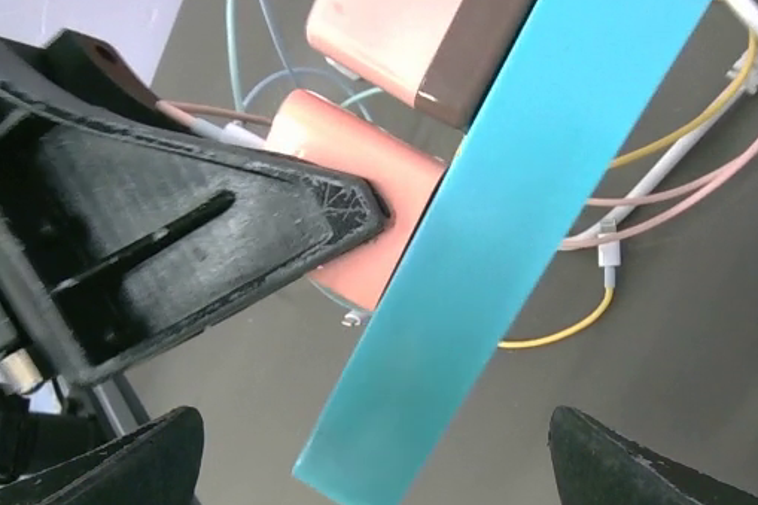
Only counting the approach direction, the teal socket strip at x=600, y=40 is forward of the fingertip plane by 0.039m.
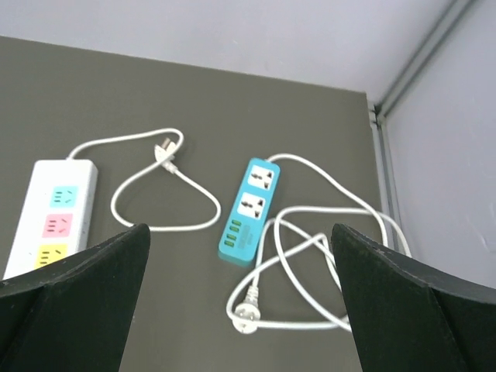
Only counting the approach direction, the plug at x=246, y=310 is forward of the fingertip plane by 0.045m.
